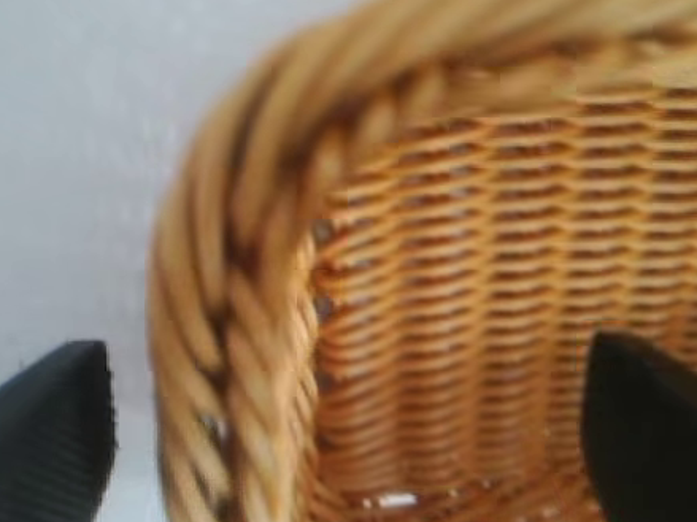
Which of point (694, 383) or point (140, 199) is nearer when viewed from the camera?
point (694, 383)

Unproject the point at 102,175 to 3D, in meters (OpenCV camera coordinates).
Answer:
(-0.054, -0.019, 0.180)

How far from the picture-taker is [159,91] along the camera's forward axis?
0.175m

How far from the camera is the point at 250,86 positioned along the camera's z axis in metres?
0.177

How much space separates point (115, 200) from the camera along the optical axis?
184 mm

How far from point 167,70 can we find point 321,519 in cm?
11.9

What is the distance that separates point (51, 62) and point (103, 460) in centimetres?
8.5

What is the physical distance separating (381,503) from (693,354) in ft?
0.294

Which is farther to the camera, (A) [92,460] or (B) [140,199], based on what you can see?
(B) [140,199]

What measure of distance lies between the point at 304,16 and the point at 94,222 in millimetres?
65

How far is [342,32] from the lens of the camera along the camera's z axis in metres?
0.175

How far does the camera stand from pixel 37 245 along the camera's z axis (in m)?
0.184

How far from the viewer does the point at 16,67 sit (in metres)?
0.164

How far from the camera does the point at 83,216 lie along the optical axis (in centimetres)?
18.3

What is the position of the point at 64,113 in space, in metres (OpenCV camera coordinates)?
(-0.059, -0.031, 0.172)

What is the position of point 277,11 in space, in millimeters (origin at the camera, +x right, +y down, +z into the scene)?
(-15, -53, 174)

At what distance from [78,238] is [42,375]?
84mm

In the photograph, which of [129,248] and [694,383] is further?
[129,248]

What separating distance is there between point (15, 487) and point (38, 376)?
0.60 inches

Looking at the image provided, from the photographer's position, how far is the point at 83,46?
16.6 cm

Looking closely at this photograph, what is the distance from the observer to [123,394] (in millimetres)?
208
